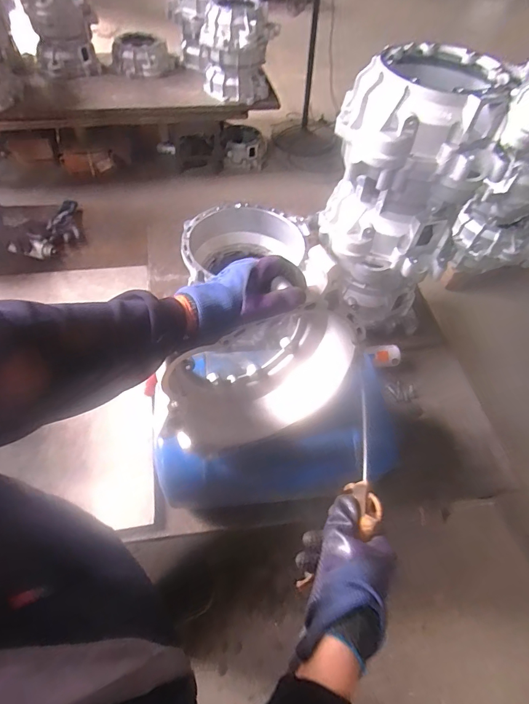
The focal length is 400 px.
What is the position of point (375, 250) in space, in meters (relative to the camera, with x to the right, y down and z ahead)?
(0.266, -0.243, 0.981)

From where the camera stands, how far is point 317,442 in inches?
28.30

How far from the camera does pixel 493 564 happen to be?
130.5cm

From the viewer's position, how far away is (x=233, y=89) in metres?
2.004

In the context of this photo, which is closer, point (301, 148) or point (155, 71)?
point (155, 71)

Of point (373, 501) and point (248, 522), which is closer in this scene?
point (373, 501)

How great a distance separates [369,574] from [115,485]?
696mm

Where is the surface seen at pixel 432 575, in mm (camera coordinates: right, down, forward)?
(516, 693, 1255)

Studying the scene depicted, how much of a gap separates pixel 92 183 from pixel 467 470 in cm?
233.4

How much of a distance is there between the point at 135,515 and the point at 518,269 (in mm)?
1978

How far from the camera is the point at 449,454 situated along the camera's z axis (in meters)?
1.039

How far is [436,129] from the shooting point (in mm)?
755

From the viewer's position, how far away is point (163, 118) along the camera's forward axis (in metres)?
2.109

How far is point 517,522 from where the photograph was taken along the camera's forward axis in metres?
1.377

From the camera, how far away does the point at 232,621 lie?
112.1 centimetres

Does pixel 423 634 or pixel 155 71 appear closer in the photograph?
pixel 423 634

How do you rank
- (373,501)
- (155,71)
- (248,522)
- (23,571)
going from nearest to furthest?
(23,571)
(373,501)
(248,522)
(155,71)

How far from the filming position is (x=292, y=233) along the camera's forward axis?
3.573 ft

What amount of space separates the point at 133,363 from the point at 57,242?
1129 mm

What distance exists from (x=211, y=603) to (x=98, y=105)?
7.285ft

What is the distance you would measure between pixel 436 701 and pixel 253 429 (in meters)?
0.902

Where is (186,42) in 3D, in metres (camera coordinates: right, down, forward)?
(-0.418, -1.643, 2.149)

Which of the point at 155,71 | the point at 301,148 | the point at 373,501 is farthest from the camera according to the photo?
the point at 301,148
